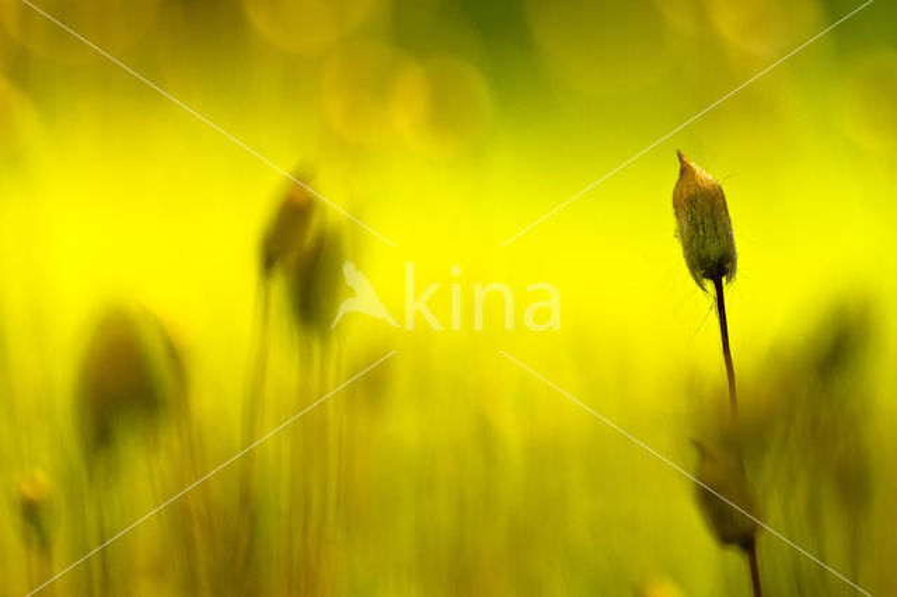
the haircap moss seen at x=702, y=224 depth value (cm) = 4.8
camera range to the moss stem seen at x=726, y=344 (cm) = 4.7
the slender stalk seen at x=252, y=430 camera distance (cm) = 5.5
